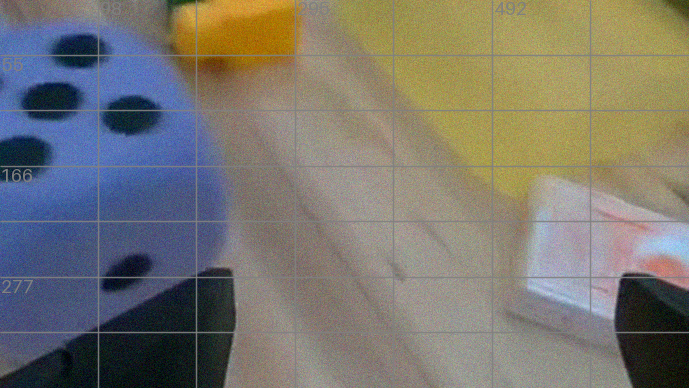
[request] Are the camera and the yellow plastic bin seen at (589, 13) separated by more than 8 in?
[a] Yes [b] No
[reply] a
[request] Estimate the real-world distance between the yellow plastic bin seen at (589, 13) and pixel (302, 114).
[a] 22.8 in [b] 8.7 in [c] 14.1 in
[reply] b
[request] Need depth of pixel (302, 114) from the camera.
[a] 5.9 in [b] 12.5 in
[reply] b
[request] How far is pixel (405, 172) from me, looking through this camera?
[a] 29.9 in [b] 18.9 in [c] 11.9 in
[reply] c
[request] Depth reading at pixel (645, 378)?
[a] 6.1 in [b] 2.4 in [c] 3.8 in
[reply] c
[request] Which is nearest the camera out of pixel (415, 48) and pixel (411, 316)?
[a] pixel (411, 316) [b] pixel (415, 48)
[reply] a
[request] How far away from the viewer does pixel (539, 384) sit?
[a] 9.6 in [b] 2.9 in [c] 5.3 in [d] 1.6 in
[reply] a
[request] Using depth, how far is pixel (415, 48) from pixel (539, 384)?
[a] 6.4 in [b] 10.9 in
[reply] a
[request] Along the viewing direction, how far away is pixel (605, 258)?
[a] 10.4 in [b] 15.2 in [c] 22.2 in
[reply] a
